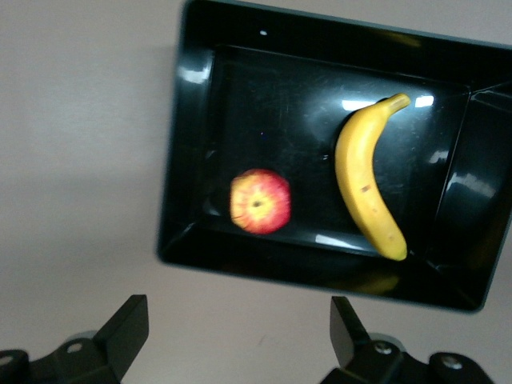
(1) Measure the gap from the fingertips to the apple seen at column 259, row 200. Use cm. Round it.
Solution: 16 centimetres
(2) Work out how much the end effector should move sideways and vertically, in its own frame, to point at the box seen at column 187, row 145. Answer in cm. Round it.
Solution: left: 6 centimetres and up: 10 centimetres
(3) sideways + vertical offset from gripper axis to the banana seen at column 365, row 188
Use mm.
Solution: right: 125 millimetres and up: 55 millimetres
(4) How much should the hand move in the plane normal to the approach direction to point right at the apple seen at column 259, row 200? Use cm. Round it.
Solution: right: 1 centimetre and up: 4 centimetres
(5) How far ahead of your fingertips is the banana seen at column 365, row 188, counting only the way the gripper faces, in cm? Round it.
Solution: 17 centimetres
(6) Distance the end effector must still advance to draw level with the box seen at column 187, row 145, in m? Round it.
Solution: 0.17 metres
